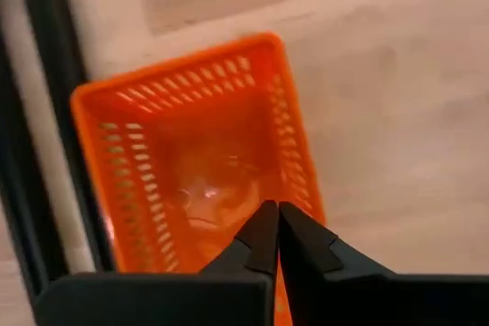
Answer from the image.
Operator: How far does the hand need to go straight ahead to be even with the orange tray at (192, 136) in centimeters? Answer in JSON.
Robot: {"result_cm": 10.2}
Operator: The gripper needs to line up with the orange tray at (192, 136); what side-to-side move does that take in centimeters? Answer in JSON. Use signs: + is right.
Robot: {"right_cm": -5.3}
Operator: how much up/down does the arm need to go, in the gripper's own frame, to face the orange tray at (192, 136) straight on
Give it in centimeters. Answer in JSON. Count up as positive.
Robot: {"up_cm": 0.5}
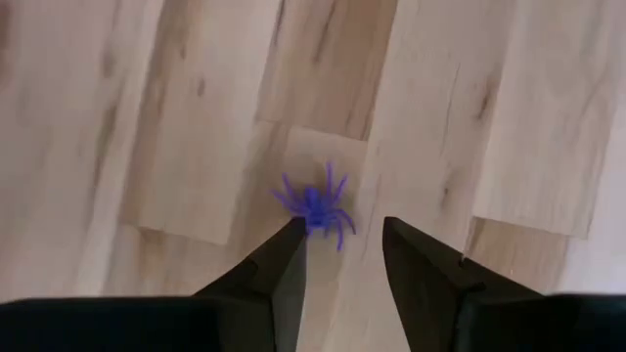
Operator: How far does the hand need to go straight ahead to be even with the small purple plastic spider at (320, 211) in centimeters? Answer in JSON.
Robot: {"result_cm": 1.1}
Operator: The gripper needs to line up with the small purple plastic spider at (320, 211); what side-to-side move does that take in centimeters? Answer in JSON. Count right as positive.
Robot: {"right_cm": -1.0}
